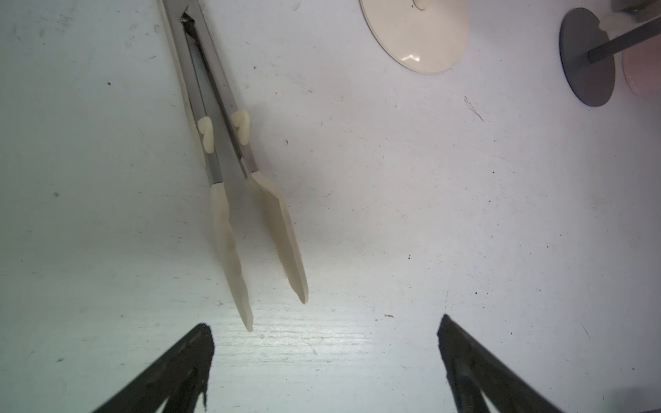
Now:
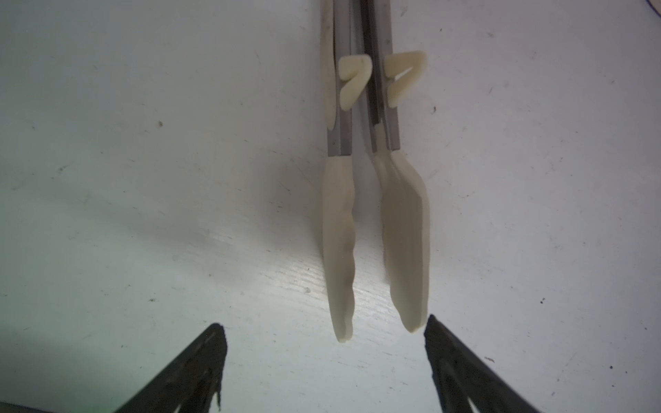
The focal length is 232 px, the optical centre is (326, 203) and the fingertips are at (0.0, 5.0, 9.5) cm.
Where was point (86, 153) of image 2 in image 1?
out of view
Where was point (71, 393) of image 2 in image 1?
out of view
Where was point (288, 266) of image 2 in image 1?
[198, 286]
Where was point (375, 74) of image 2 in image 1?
[228, 126]
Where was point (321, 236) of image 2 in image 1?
[217, 250]
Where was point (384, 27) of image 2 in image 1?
[226, 98]
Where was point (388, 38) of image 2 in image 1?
[231, 104]
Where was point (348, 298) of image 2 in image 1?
[241, 287]
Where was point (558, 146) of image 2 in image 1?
[378, 149]
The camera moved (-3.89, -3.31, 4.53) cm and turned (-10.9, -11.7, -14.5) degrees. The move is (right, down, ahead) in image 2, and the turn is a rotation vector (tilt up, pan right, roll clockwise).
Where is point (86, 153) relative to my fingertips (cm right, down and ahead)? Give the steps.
Same point in image 1: out of view, so can't triangulate
Depth by eye ≈ 11.5 cm
Right of the camera ≈ -12.0 cm
Down from the camera ≈ -2.3 cm
Offset = (right, down, depth) - fingertips = (-12.0, -2.3, 11.5) - (0.0, 5.0, 9.5) = (-12.0, -7.3, 2.0) cm
Would the fingertips close on that exact spot? no
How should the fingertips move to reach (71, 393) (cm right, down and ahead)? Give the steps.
Same point in image 1: out of view, so can't triangulate
Depth by eye ≈ 13.7 cm
Right of the camera ≈ -15.1 cm
Down from the camera ≈ 10.5 cm
Offset = (right, down, depth) - fingertips = (-15.1, 10.5, 13.7) - (0.0, 5.0, 9.5) = (-15.1, 5.5, 4.2) cm
Would the fingertips close on that exact spot? no
